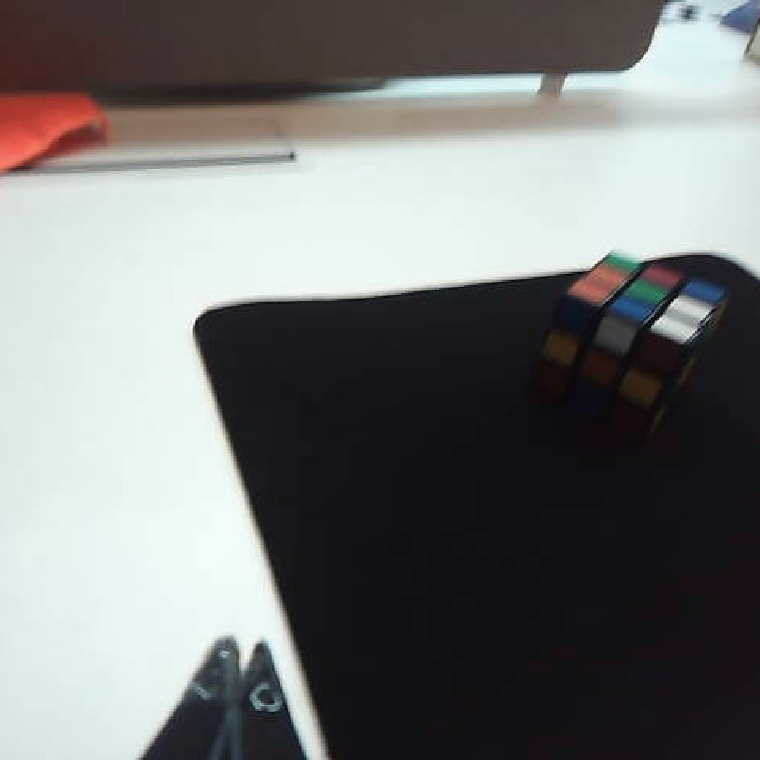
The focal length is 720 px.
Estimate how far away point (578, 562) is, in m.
0.274
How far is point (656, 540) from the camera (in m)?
0.285
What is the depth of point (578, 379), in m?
0.335
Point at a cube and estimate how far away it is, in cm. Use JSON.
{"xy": [635, 323], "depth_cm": 30.6}
